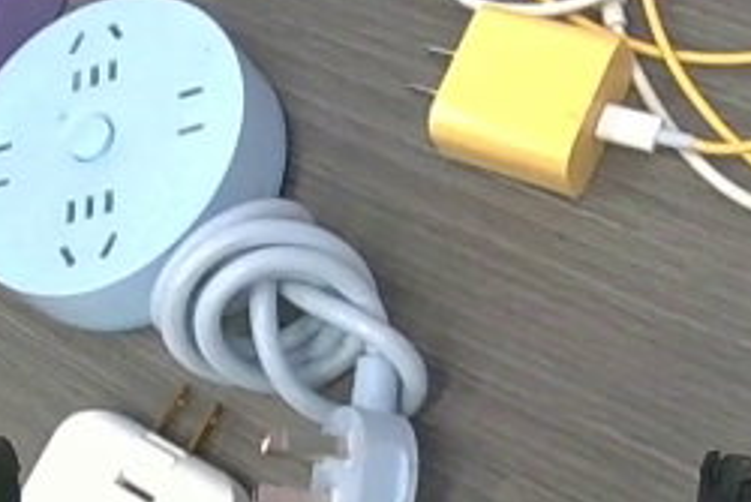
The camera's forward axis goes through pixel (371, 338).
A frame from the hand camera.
- Using the camera axes x forward, y right, z down, what are the x, y, z coordinates of the yellow plug in mm?
= (310, 40, -64)
